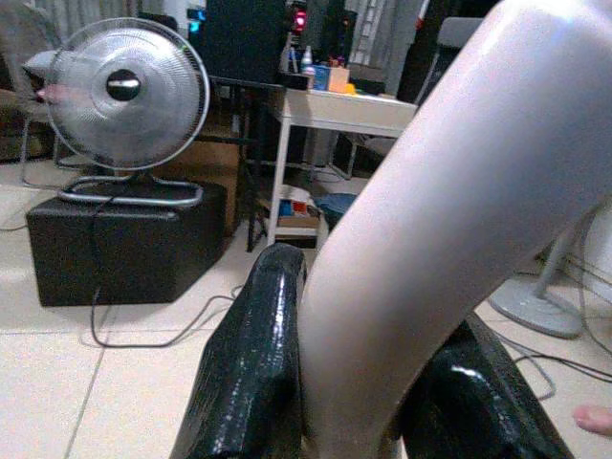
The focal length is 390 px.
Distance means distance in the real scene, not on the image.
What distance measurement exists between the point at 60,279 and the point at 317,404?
1137mm

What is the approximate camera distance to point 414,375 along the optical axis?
0.197 feet

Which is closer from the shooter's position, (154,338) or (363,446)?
(363,446)

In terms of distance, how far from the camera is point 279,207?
147.2cm

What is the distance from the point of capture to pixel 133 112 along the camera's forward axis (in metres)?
0.994

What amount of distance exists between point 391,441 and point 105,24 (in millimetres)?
1221

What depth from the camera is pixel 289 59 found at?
137.2 centimetres

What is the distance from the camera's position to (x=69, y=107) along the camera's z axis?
0.977 metres

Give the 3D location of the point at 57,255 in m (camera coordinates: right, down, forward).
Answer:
(-0.624, 0.077, 0.971)

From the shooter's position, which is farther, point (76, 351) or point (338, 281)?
point (76, 351)

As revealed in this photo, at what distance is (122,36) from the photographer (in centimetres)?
100.4

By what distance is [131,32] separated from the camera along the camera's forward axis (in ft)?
3.313

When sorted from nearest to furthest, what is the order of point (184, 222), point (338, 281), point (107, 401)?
point (338, 281)
point (107, 401)
point (184, 222)

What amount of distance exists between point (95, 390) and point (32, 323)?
0.281 m

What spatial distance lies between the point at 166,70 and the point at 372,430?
111.0cm

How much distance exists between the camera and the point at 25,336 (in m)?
0.923

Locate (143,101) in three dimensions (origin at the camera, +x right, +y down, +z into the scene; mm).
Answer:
(-417, -319, 995)

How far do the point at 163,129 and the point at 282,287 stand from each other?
3.419 feet

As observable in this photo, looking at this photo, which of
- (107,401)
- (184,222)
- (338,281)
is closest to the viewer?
(338,281)

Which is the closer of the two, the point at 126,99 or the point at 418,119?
the point at 418,119

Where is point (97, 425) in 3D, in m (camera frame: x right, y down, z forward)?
(-0.415, 0.397, 0.767)

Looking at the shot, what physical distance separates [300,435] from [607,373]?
1.404 meters

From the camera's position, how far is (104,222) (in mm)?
971
